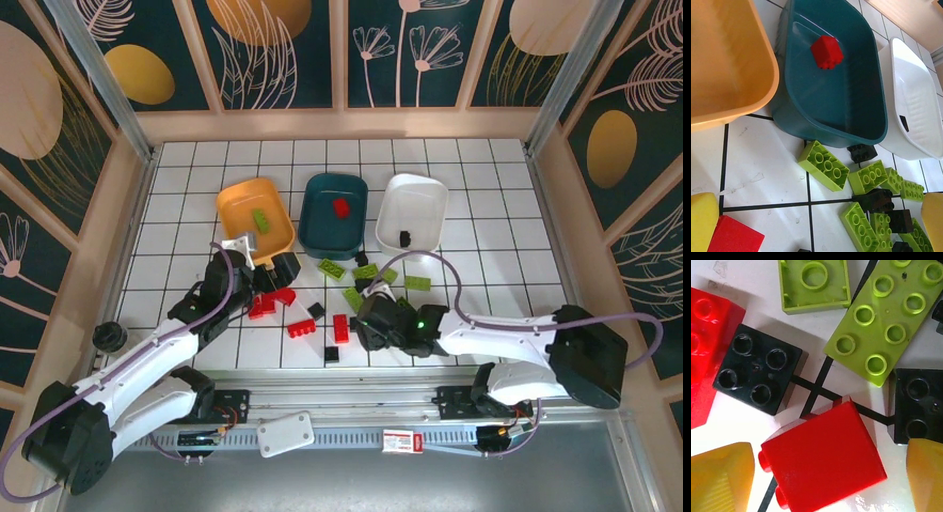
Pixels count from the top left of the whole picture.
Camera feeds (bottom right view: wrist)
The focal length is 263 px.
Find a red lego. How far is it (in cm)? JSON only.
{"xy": [824, 462], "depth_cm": 9.8}
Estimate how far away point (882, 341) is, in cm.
11.7
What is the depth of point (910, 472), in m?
0.09
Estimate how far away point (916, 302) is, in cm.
11.6
